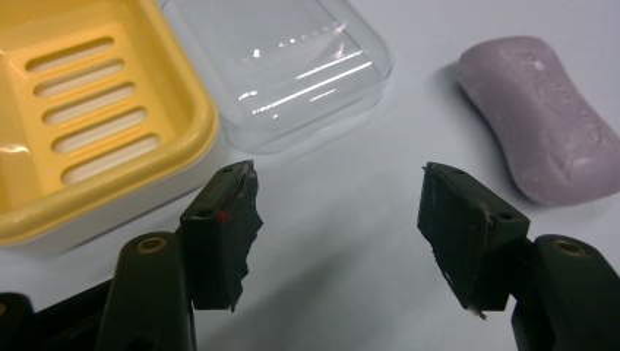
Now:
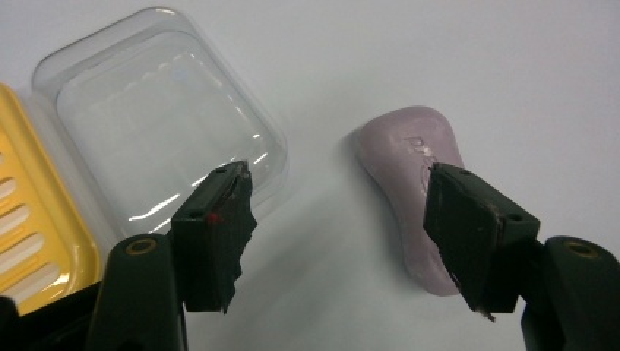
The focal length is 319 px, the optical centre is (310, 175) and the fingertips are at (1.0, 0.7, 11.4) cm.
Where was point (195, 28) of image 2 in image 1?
out of view
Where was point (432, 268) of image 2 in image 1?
[551, 169]
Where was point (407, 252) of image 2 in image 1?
[514, 161]
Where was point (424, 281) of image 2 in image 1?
[541, 185]
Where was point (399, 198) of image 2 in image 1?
[501, 113]
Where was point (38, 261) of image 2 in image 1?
[140, 130]
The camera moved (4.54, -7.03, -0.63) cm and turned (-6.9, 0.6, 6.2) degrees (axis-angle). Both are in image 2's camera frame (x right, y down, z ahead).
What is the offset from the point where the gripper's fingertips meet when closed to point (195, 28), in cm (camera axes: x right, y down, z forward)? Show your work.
Match in image 1: out of view, so can't triangulate
Depth ≈ 20.7 cm
Right of the camera ≈ -7.5 cm
Down from the camera ≈ -9.7 cm
Offset = (right, down, depth) - fingertips = (-7.5, -9.7, 20.7) - (1.0, 0.7, 11.4) = (-8.5, -10.4, 9.3) cm
Would closing now pinch that exact spot? no
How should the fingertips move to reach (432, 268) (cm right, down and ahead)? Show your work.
Match in image 1: (551, 169)
Lens distortion: small
With the camera's turn undone = (551, 169) rotated by (6.9, -0.6, -6.2) degrees = (545, 104)
Parallax in y = 104 - 268 = -164 px
Pixels from centre = 104 - 175 = -71 px
Depth = (focal length · move down - pixels from centre · move ahead) / parallax = (319 · (-7.03) - (-71) · (-0.63)) / (-164) = (-2242.57 - 44.73) / (-164) = -2287.3 / (-164) = 13.9 cm
Right of the camera = (x - centre x) · depth / focal length = (432 - 310) · 13.9 / 319 = 5.3 cm
Down from the camera = (y - centre y) · depth / focal length = (268 - 175) · 13.9 / 319 = 4.1 cm
Offset = (right, down, depth) - fingertips = (5.3, 4.1, 13.9) - (1.0, 0.7, 11.4) = (4.3, 3.4, 2.5) cm
Would closing now pinch that exact spot? no
